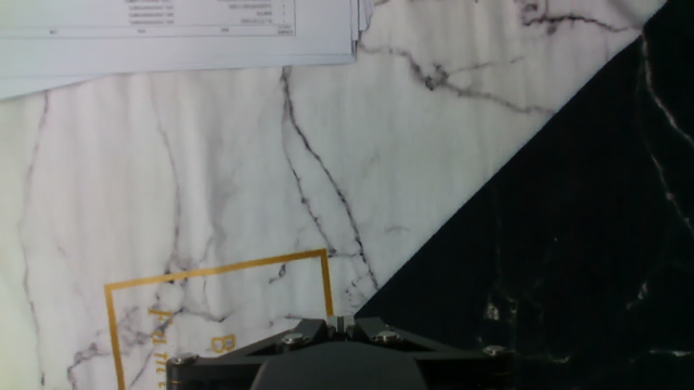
Pixel (330, 52): less than 20 cm from camera? Reply YES or NO.

NO

Pixel (328, 172): less than 20 cm from camera? Reply YES or NO.

NO

Pixel (664, 20): less than 15 cm from camera? Reply YES or NO.

NO

